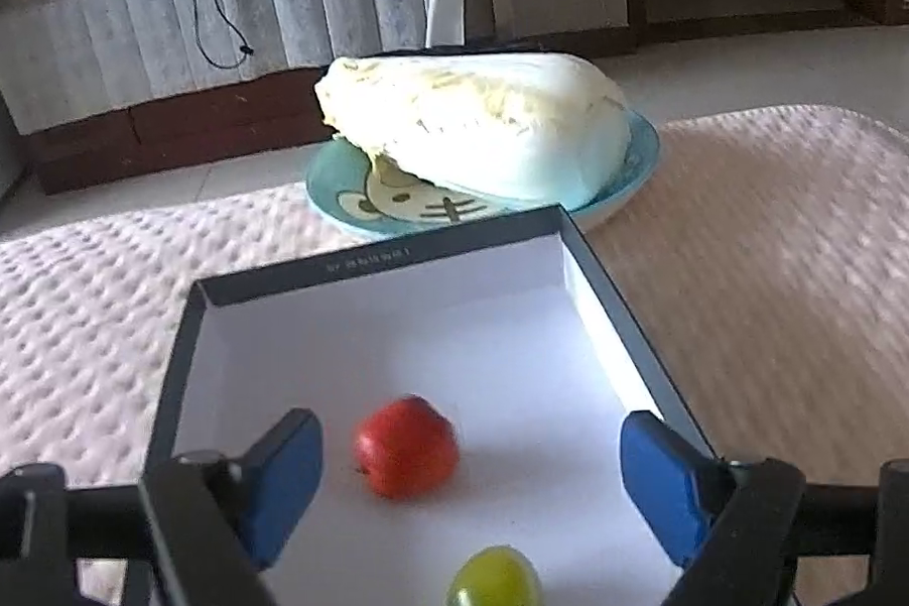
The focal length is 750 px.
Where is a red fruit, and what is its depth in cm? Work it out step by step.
Pixel: (407, 447)
Edge pixels: (361, 474), (452, 426)
Size in the image = √((452 - 361)² + (474 - 426)²) = 103 px
Physical size ≈ 3.6 cm
Depth = focal length · physical size / size in the image = 750 · 3.6 / 103 = 26.2 cm
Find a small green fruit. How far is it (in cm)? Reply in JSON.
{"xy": [496, 591], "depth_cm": 19.1}
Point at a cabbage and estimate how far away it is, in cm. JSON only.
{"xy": [481, 127], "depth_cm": 38.8}
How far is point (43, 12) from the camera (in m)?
1.546
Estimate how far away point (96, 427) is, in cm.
30.9
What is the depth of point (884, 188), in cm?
40.1
